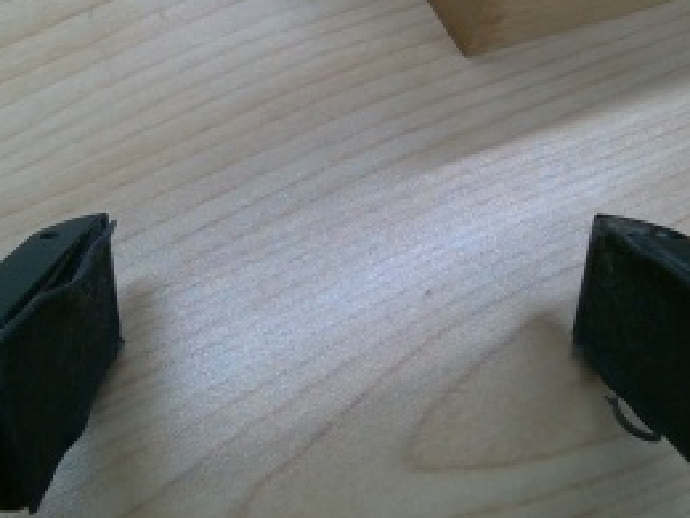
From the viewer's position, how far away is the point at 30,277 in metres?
0.070

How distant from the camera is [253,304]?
105 mm

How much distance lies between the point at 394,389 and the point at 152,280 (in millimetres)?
48

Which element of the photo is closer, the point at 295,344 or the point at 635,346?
the point at 635,346

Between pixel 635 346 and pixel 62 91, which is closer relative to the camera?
pixel 635 346

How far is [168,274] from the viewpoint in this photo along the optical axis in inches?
4.17

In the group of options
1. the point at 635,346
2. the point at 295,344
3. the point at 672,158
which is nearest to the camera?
the point at 635,346

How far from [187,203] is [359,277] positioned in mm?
37

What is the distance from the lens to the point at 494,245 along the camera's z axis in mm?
113

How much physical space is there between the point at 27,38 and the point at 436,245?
10.4 centimetres

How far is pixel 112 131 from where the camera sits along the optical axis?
11.8 centimetres

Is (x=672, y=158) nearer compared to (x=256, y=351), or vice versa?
(x=256, y=351)

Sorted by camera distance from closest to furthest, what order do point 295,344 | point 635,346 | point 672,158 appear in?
point 635,346 → point 295,344 → point 672,158

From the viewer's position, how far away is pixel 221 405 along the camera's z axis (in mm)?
97

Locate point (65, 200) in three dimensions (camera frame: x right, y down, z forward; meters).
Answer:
(-0.056, -0.012, 0.110)

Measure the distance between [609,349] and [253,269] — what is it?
6.0cm

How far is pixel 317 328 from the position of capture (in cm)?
10.4

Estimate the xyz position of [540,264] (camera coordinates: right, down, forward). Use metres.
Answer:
(0.036, 0.001, 0.113)

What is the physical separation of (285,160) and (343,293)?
0.102 feet

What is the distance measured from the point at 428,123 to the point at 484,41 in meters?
0.024

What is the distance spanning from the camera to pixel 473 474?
0.317ft

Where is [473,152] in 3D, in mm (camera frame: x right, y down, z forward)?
(26, -22, 122)

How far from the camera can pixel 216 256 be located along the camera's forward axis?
0.108 metres
